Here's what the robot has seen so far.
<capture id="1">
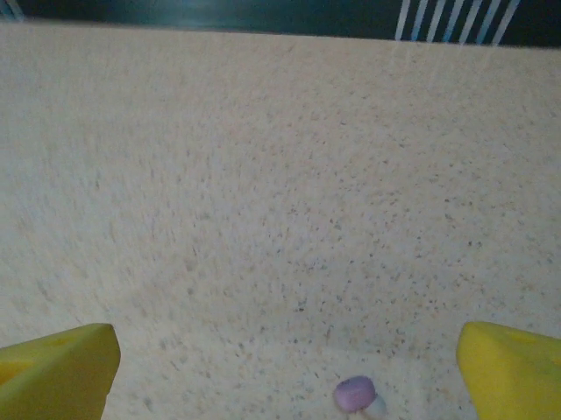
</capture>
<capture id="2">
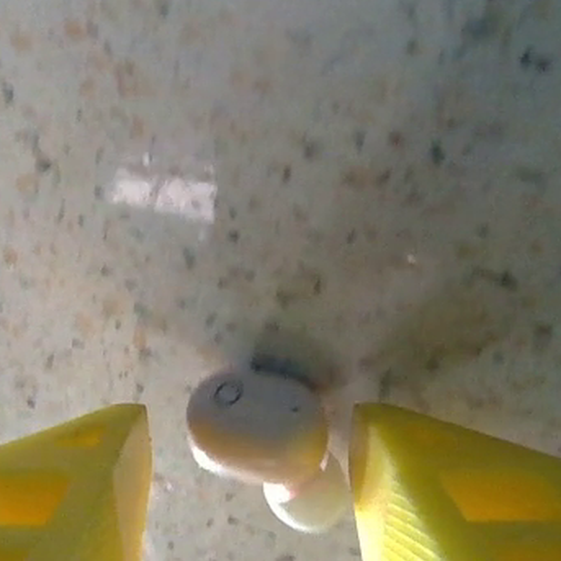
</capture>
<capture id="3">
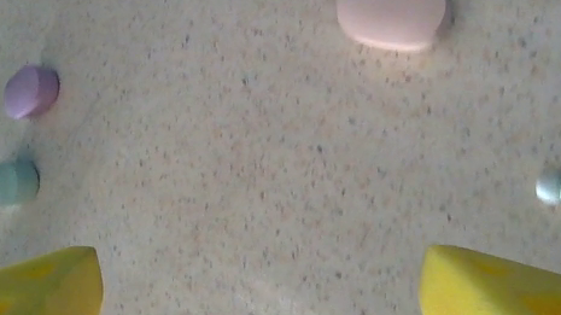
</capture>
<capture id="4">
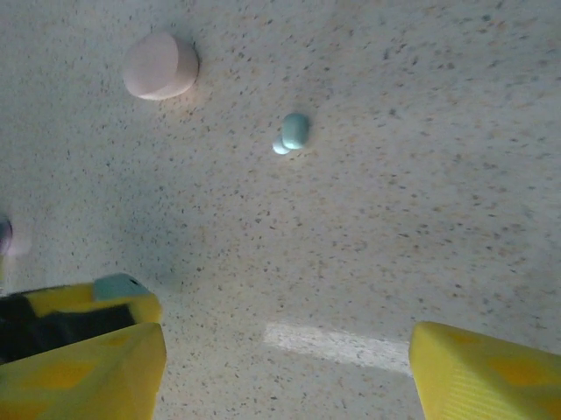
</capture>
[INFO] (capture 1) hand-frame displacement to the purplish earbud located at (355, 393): 3.7 centimeters to the right / 9.3 centimeters down / 5.1 centimeters forward
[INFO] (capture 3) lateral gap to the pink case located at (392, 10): 7.1 centimeters to the right
